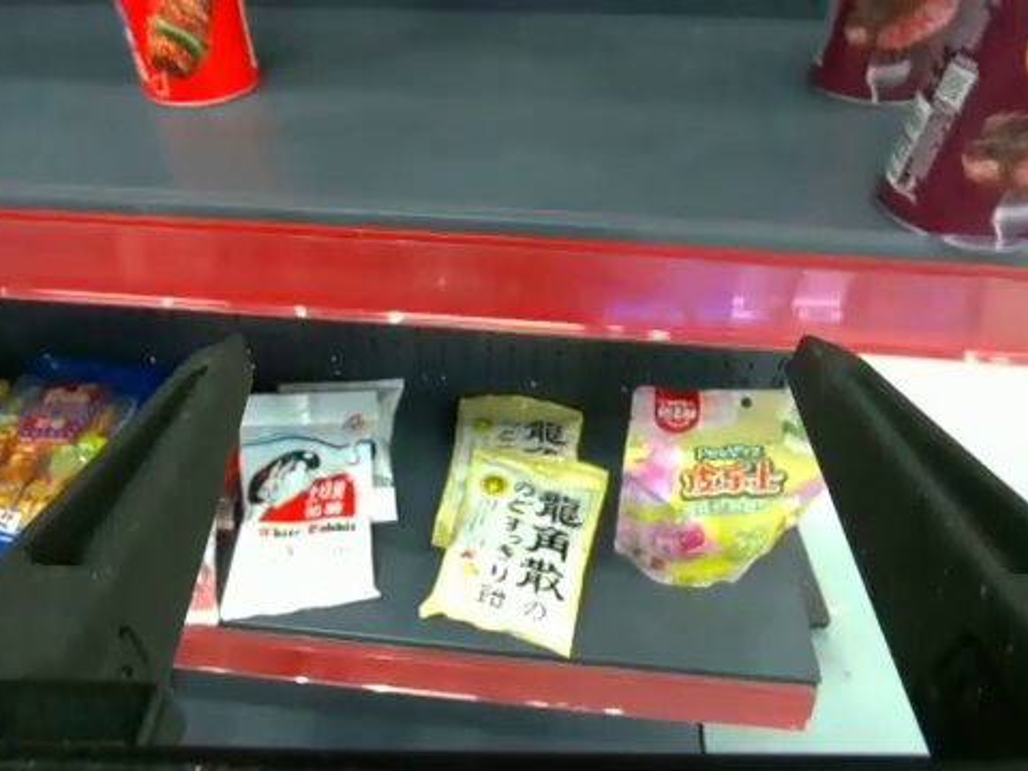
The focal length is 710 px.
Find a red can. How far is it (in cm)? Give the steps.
Pixel: (204, 61)
Endpoints: (133, 52), (253, 52)
Apparent size = 253 − 133 = 120 px
Actual size ≈ 6.2 cm
Depth = focal length × actual size / apparent size = 710 × 6.2 / 120 = 36.7 cm
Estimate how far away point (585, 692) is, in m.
0.607
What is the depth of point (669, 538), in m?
0.608
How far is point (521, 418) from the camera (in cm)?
75.8
